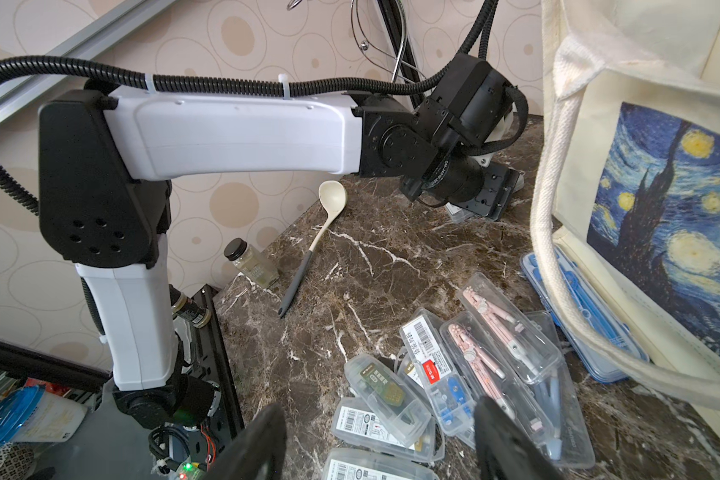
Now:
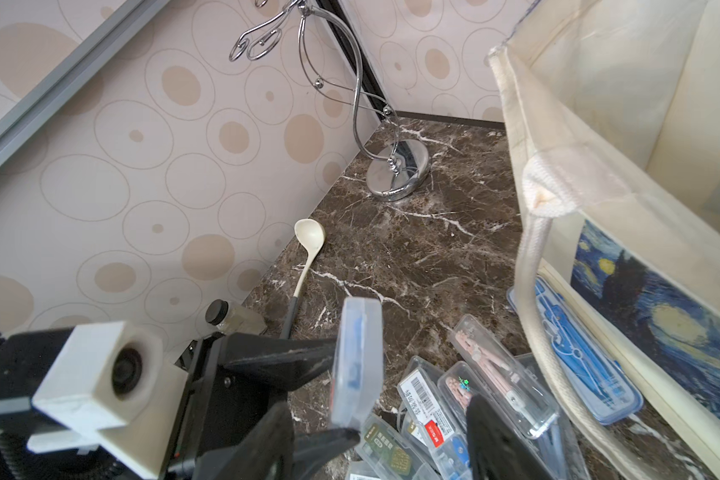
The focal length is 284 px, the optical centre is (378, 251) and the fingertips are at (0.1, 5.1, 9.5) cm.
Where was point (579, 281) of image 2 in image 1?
[596, 230]
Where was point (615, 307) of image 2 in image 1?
[630, 251]
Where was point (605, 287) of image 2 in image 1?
[622, 229]
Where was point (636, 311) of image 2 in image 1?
[651, 249]
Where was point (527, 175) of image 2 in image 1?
[559, 56]
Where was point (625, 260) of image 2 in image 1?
[646, 188]
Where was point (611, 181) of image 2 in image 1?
[639, 52]
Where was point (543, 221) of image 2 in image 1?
[569, 104]
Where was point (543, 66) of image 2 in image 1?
out of view
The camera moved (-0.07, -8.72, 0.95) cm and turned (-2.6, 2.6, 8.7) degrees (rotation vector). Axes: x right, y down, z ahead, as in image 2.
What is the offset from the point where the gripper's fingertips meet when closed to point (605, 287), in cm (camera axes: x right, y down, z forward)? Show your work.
Same point in image 1: (622, 229)
Lens distortion: small
Corrected for the turn = (622, 229) rotated by (2.6, -2.6, -8.7) degrees = (595, 182)
Shift in y = 182 - 287 = -105 px
Pixels from centre = 182 - 251 = -69 px
Depth = (focal length * move down - pixels from centre * move ahead) / shift = (284 * (-8.72) - (-69) * 0.95) / (-105) = (-2476.48 - (-65.55)) / (-105) = -2410.93 / (-105) = 23.0 cm
Right of the camera: about 18.5 cm
Down from the camera: about 2.7 cm
From the fingertips = (right, down, depth) - fingertips = (18.5, 2.7, 23.0) - (0.1, 5.1, 9.5) = (18.4, -2.4, 13.5) cm
Between the fingers? no
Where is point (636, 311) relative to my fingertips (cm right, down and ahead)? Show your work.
Same point in image 1: (651, 249)
Lens distortion: small
Corrected for the turn = (651, 249) rotated by (2.6, -2.6, -8.7) degrees = (624, 198)
Shift in y = 198 - 311 = -113 px
Pixels from centre = 198 - 251 = -53 px
Depth = (focal length * move down - pixels from centre * move ahead) / shift = (284 * (-8.72) - (-53) * 0.95) / (-113) = (-2476.48 - (-50.35)) / (-113) = -2426.13 / (-113) = 21.5 cm
Right of the camera: about 19.6 cm
Down from the camera: about 4.2 cm
From the fingertips = (right, down, depth) - fingertips = (19.6, 4.2, 21.5) - (0.1, 5.1, 9.5) = (19.5, -0.9, 12.0) cm
Between the fingers? no
